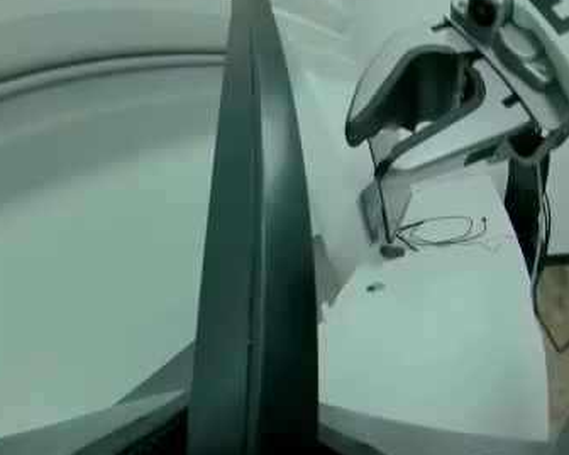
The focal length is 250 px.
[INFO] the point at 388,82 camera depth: 16.2 centimetres.
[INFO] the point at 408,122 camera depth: 19.4 centimetres.
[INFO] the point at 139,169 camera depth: 68.0 centimetres.
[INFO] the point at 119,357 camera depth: 51.9 centimetres.
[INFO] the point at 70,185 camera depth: 52.5 centimetres.
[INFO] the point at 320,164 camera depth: 114.9 centimetres.
